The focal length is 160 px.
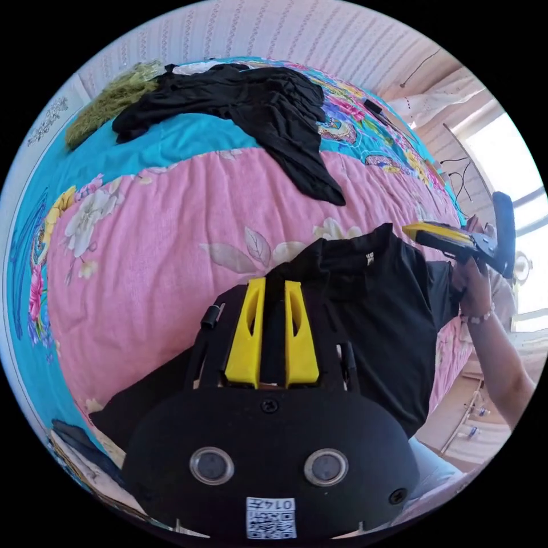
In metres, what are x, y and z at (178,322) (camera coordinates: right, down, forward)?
(-0.121, 0.053, 0.176)

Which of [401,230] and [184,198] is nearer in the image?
[184,198]

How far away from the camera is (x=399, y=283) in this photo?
10.17 inches

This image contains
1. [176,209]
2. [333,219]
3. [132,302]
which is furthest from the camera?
[333,219]

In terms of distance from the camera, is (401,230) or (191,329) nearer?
(191,329)

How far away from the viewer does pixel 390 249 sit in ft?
0.807

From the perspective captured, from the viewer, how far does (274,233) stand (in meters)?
0.223

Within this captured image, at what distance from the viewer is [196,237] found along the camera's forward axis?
196mm

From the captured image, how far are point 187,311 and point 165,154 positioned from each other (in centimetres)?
30.1

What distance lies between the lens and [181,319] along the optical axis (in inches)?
6.98

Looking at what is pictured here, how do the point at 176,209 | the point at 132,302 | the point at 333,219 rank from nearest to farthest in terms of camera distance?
the point at 132,302, the point at 176,209, the point at 333,219

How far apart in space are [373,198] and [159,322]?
44.1 cm

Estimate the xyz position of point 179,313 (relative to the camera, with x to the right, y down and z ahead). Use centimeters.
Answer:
(-12.0, 4.3, 17.8)

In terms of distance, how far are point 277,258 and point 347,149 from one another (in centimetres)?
37.5

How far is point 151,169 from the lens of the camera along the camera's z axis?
0.195m

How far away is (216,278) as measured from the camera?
7.70 inches

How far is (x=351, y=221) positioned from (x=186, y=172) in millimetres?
303

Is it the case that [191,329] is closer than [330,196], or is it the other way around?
[191,329]

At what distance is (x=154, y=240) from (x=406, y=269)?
1.420 ft

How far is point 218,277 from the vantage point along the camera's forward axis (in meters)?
0.196

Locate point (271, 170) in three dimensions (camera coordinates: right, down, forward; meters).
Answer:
(-0.007, -0.191, 0.245)

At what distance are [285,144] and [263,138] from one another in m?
0.046

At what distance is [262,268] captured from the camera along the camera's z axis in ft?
0.692
